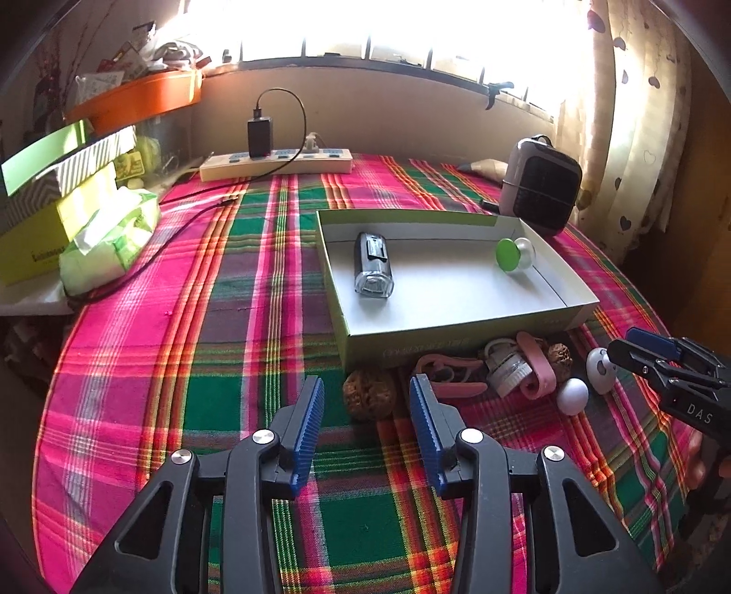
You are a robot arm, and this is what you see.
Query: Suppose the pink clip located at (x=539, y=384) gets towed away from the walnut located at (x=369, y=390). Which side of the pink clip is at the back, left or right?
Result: left
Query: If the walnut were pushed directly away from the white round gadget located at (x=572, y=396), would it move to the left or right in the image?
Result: left
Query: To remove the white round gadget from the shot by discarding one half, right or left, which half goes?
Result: right
